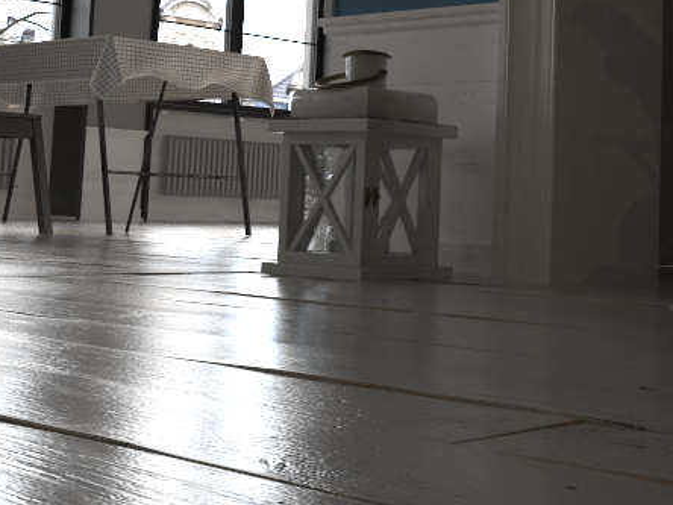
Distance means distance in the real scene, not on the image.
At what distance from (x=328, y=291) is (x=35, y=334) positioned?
0.88m

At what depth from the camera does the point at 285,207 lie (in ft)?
9.36

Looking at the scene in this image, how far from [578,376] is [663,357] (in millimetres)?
217

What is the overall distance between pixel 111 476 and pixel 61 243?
3744mm

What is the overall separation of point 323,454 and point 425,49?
7.41ft

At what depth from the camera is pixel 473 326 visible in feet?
5.78

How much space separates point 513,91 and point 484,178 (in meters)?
0.21

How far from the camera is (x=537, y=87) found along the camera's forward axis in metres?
2.76

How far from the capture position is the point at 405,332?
5.40 ft

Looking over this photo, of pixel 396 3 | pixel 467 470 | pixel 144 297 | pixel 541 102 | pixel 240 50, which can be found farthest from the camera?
pixel 240 50

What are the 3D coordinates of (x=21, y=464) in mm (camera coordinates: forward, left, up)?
(802, 174, -116)

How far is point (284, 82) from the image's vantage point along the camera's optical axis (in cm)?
5168

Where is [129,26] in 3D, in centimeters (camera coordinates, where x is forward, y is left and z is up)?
(906, 138, 151)

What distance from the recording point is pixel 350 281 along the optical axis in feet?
8.89

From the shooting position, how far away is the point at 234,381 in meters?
1.17

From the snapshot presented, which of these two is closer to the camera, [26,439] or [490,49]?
[26,439]

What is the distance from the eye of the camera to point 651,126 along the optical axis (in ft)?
9.83

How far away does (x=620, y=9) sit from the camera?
289cm

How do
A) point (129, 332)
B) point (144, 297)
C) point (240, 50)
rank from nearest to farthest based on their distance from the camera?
point (129, 332), point (144, 297), point (240, 50)

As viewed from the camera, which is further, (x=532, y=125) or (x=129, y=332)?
(x=532, y=125)

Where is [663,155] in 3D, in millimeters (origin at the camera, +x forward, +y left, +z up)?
(3854, -951, 275)

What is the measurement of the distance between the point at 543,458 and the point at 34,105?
6.61 meters
